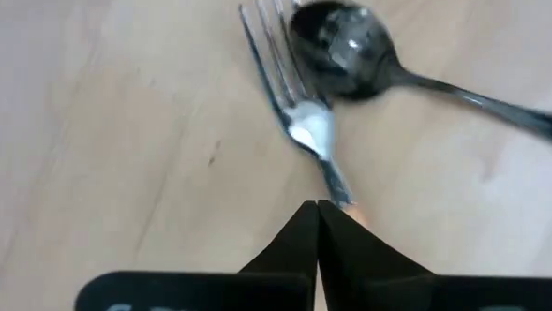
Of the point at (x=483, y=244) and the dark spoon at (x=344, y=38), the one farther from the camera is the point at (x=483, y=244).
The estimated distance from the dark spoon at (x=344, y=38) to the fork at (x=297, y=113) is 34 millimeters.
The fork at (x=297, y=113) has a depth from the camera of 127 millimeters.
